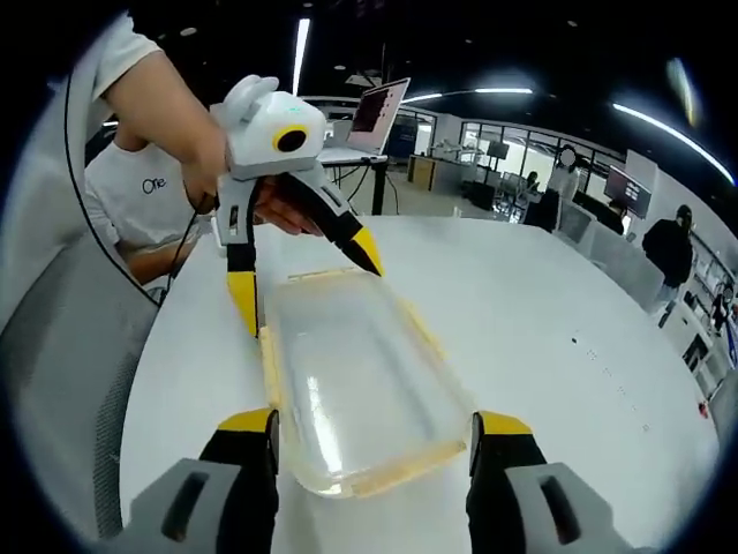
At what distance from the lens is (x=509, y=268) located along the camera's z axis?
17.51 inches

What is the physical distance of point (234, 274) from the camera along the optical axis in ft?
0.52

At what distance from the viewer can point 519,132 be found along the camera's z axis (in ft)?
13.33

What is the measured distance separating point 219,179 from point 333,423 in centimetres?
20.9

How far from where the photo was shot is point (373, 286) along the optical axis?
23.5 cm

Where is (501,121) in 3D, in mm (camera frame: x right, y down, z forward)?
(3323, -4363, 4360)

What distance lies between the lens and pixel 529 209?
127.83 inches

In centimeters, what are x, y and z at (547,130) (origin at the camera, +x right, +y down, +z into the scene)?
(402.3, -369.5, 346.9)

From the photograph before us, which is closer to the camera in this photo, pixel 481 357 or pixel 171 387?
pixel 171 387

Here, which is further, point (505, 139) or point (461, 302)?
point (505, 139)

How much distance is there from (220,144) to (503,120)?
685.0cm

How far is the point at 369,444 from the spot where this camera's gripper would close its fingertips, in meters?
0.05

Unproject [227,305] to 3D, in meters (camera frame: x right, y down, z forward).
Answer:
(-0.187, 0.016, 0.280)

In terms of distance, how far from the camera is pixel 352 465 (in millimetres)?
124

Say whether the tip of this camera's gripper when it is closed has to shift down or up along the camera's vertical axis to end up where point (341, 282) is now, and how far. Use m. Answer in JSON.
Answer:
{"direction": "up", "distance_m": 0.066}

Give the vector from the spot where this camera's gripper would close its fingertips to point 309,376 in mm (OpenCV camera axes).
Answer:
(-61, 12, 58)

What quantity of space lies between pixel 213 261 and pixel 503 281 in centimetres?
52.3

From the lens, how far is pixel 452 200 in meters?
4.20

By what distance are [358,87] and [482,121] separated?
3322mm

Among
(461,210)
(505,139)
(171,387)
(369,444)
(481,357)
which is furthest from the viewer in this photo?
(505,139)

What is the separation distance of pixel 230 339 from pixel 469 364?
0.875 ft

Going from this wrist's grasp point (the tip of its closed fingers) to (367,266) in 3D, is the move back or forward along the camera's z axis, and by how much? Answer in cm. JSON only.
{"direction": "forward", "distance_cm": 10.2}

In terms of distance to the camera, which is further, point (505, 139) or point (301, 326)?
point (505, 139)

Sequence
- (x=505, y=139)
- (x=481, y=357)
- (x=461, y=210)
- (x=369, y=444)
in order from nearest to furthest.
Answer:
(x=369, y=444) → (x=481, y=357) → (x=461, y=210) → (x=505, y=139)

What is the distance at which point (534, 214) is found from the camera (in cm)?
314.3

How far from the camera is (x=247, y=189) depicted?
0.550ft

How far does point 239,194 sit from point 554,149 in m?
6.16
